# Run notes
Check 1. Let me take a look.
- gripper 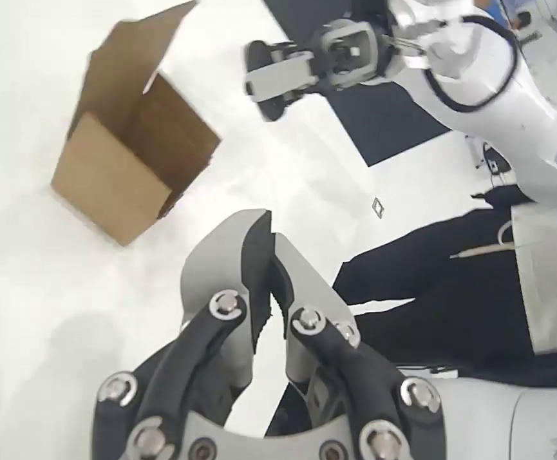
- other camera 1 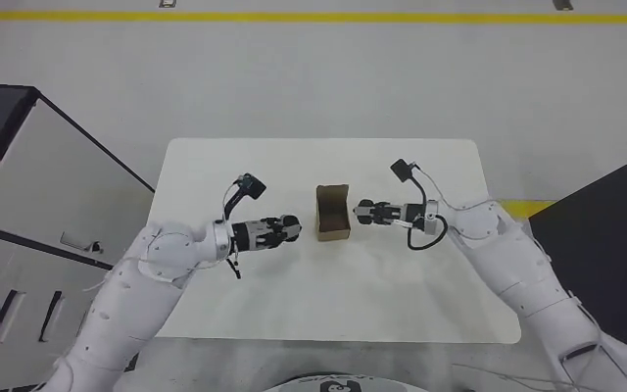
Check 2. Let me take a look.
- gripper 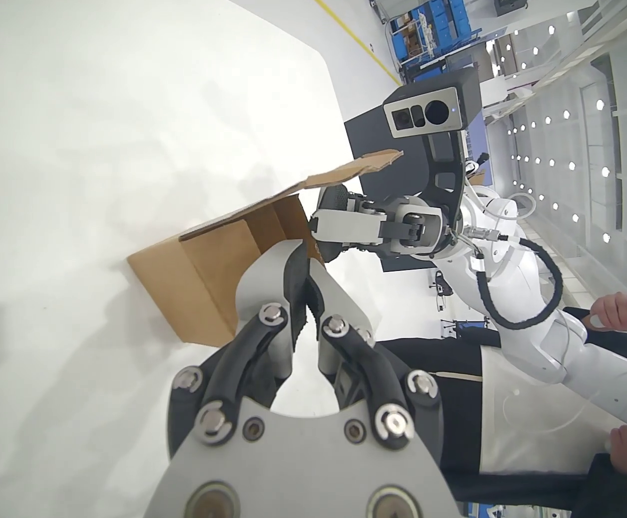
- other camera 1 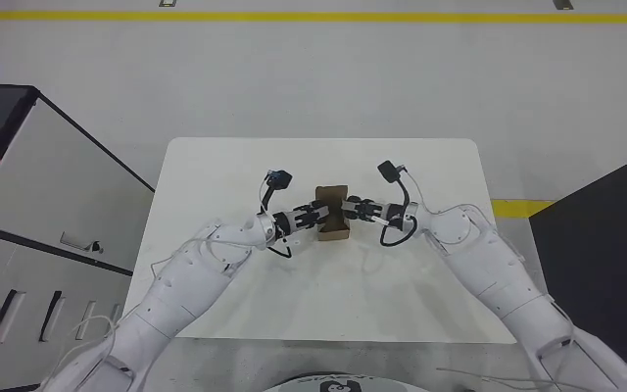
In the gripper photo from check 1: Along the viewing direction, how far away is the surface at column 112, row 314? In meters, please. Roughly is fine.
0.26 m
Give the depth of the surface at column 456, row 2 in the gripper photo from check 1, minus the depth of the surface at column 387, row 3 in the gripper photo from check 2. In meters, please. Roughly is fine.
-3.96 m
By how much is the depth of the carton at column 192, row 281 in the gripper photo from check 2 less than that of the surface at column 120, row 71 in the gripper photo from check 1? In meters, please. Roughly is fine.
0.04 m
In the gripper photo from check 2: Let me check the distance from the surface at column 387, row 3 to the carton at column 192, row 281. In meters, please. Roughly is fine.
6.52 m
